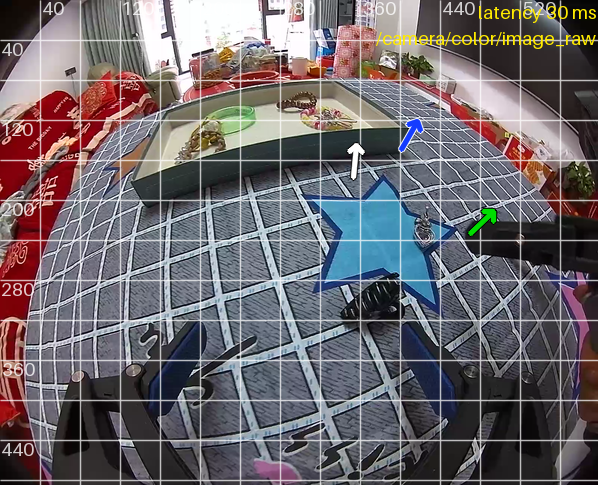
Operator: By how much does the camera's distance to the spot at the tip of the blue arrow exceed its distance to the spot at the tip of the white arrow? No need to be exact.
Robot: 91 mm
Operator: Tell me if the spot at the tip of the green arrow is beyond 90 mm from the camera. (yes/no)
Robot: Yes
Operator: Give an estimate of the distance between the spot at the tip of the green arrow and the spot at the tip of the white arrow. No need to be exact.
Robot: 171 mm
